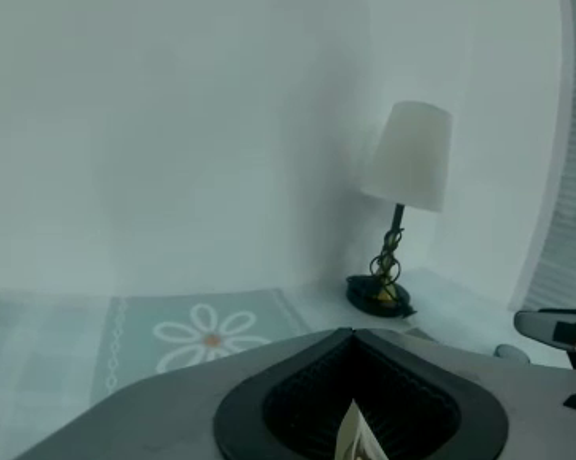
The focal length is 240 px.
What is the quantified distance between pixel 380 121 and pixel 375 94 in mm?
55

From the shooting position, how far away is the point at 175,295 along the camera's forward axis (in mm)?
379

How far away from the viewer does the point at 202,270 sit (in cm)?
38.8

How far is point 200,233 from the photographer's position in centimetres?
37.0

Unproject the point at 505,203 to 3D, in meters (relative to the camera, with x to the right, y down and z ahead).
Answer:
(0.518, -0.058, 0.426)

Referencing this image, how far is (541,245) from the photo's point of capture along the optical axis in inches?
13.89

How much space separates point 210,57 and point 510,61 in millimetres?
708

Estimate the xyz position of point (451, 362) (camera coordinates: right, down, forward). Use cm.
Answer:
(5.4, 4.8, 6.5)

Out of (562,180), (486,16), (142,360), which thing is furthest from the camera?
(486,16)

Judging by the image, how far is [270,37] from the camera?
304mm

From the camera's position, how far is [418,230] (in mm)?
579

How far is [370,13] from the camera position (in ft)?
1.095

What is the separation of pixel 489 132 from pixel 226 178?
63.4 centimetres

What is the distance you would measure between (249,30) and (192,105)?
0.138m

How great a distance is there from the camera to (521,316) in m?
0.168

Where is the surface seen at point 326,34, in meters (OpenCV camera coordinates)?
(0.048, -0.329, 0.328)

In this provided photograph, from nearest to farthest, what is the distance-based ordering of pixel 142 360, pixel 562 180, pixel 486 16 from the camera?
1. pixel 142 360
2. pixel 562 180
3. pixel 486 16

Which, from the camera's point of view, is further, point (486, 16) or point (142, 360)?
point (486, 16)

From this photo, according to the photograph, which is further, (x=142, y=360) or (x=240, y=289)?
(x=240, y=289)

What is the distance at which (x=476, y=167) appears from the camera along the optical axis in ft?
1.600

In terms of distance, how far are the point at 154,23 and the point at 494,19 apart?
828 mm

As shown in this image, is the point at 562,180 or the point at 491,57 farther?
the point at 491,57

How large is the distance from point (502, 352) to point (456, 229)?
41.1 cm
